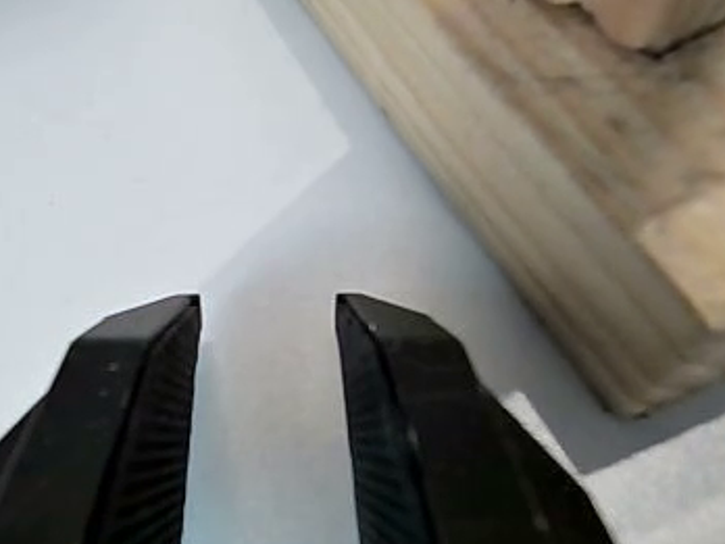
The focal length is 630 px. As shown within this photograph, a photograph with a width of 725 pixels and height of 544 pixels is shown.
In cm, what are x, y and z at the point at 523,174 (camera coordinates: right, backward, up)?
(2.2, -9.2, 1.4)

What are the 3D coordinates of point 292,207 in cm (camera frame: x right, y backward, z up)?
(-1.3, -11.9, 1.2)

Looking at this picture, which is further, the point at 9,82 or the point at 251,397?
the point at 9,82

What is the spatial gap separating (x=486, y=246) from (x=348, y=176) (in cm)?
2.9

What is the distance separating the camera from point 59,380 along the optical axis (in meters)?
0.064

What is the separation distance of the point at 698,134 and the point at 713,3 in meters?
0.017

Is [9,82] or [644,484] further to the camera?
[9,82]

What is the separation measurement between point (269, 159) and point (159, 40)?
0.047m

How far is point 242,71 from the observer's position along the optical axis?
0.138 m

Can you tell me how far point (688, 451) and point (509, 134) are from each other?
0.050 m

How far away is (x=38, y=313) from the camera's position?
10.8cm

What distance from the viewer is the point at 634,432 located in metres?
0.097

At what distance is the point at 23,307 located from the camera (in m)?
0.108

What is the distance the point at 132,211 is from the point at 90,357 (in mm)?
58

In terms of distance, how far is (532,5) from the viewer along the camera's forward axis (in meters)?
0.100

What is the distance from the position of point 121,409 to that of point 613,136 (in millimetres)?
68

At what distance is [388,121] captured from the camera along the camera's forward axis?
13.0cm

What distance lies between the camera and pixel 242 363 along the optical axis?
104 mm

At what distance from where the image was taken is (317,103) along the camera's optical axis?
13.2 centimetres

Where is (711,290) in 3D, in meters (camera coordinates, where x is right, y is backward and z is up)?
(0.037, -0.075, -0.002)

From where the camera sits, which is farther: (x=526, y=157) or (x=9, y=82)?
(x=9, y=82)
